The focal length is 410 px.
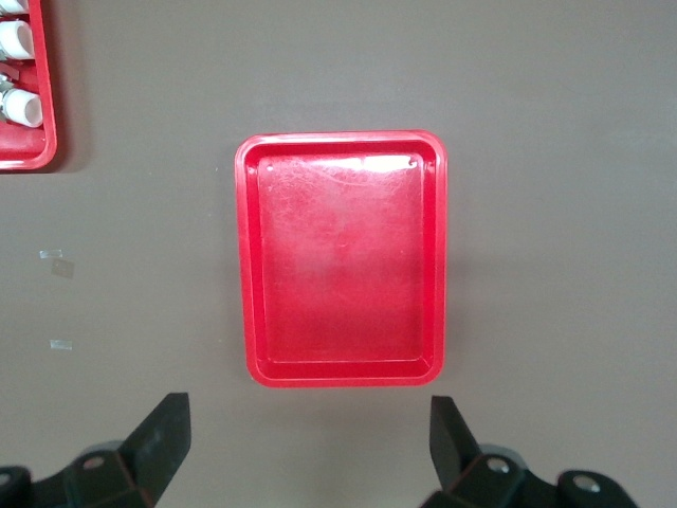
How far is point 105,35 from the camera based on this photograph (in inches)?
20.42

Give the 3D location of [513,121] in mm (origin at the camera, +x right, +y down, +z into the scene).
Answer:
(221, -173, 523)

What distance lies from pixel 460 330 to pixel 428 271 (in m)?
0.099

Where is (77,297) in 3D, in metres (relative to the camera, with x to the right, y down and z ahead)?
(-0.370, 0.059, 0.570)

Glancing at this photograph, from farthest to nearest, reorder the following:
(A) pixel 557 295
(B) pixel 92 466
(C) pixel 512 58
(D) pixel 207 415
1. (D) pixel 207 415
2. (A) pixel 557 295
3. (C) pixel 512 58
4. (B) pixel 92 466

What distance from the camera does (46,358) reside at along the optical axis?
0.584 m

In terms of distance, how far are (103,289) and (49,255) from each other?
87mm

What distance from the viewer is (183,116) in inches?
20.93

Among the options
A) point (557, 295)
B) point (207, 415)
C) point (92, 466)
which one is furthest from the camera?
point (207, 415)

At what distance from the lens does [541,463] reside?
1.943 feet

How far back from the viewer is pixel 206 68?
522 mm

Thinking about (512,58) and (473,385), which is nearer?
(512,58)

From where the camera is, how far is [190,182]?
21.42 inches

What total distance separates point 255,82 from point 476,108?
0.937 ft

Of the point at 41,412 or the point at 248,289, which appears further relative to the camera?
the point at 41,412

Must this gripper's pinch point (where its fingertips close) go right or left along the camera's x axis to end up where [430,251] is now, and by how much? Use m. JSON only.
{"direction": "right", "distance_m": 0.127}

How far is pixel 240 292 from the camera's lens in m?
0.565

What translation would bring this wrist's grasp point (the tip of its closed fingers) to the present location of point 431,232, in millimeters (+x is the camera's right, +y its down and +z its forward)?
(127, -90, 369)

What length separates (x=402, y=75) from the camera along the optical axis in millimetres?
518

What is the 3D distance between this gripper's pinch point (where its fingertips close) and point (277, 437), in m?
0.485

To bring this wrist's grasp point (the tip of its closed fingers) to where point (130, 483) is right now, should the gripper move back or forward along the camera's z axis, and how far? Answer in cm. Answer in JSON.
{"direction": "back", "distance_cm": 5.9}

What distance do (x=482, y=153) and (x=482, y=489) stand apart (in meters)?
0.496

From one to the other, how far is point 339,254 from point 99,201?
33.1 cm

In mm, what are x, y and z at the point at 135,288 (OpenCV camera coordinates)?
(-286, 46, 567)

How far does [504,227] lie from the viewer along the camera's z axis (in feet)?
1.782

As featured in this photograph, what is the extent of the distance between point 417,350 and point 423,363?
0.064 ft
